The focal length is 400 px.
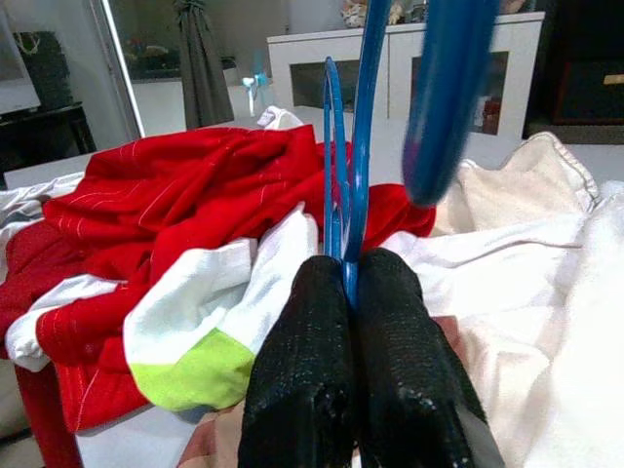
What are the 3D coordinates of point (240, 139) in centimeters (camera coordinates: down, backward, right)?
(-6.9, -30.3, -5.4)

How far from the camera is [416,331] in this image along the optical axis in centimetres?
6.5

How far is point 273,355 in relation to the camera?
0.210 ft

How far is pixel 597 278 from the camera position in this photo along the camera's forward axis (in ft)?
0.863

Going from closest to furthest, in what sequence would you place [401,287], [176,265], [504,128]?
1. [401,287]
2. [176,265]
3. [504,128]

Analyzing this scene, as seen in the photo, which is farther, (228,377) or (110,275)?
(110,275)

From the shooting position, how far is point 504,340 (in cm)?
21.4

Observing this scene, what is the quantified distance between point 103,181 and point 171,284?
0.584ft

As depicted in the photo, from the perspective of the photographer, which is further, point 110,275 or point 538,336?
point 110,275

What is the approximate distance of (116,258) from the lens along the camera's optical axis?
0.298 metres

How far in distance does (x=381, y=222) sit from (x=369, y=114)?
22.0 cm

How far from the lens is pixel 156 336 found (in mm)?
239

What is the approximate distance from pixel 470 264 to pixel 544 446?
5.29 inches

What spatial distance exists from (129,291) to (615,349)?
29.1 centimetres

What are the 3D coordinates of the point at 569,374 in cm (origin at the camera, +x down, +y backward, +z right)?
(7.1, -19.3, 12.7)

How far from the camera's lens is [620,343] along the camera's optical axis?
0.212m

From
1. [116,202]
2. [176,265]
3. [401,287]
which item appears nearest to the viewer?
[401,287]

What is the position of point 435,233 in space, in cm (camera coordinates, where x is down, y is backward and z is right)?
(0.3, -35.1, 11.0)

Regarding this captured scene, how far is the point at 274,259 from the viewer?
23.9 centimetres

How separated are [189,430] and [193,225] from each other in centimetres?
12.7

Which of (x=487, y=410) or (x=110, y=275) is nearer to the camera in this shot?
(x=487, y=410)

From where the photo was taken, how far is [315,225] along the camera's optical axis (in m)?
0.269
